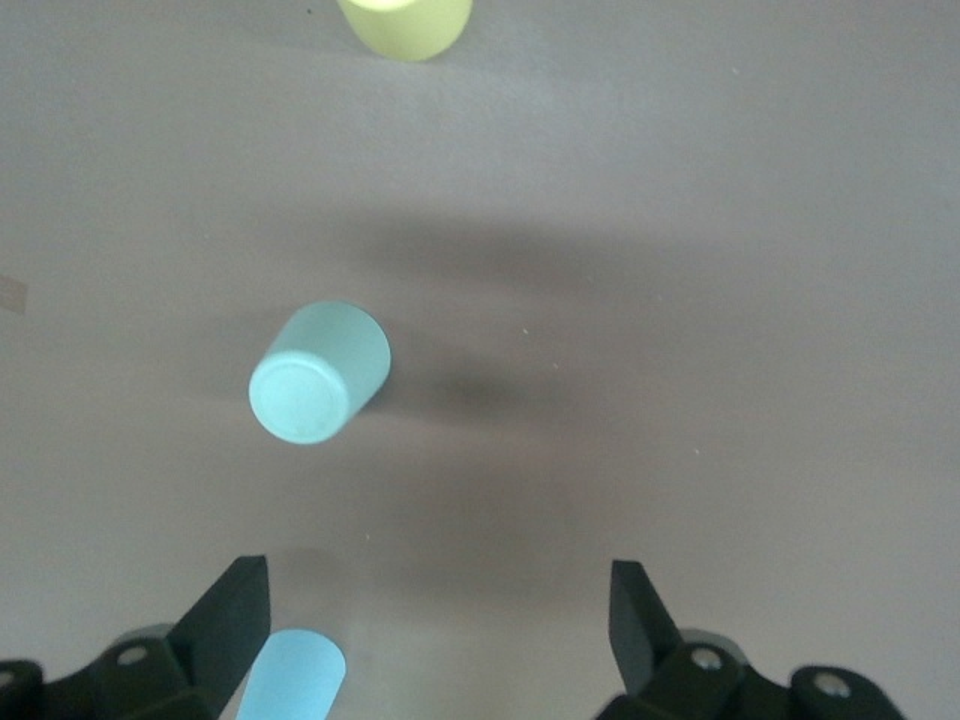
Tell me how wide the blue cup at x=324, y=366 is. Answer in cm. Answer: 6.7 cm
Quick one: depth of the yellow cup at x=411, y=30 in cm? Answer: 29.1 cm
